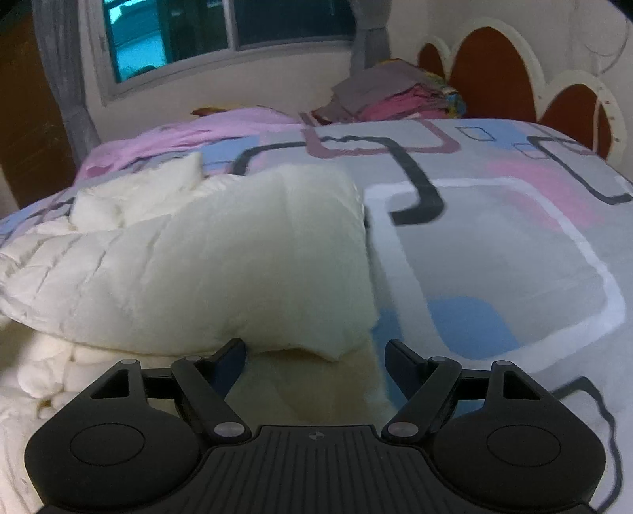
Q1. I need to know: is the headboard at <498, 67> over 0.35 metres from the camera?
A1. Yes

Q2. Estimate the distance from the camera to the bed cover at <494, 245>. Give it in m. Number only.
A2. 0.24

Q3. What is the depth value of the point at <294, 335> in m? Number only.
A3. 0.14

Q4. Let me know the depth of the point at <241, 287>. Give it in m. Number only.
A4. 0.15

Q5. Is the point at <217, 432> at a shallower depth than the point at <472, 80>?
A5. Yes

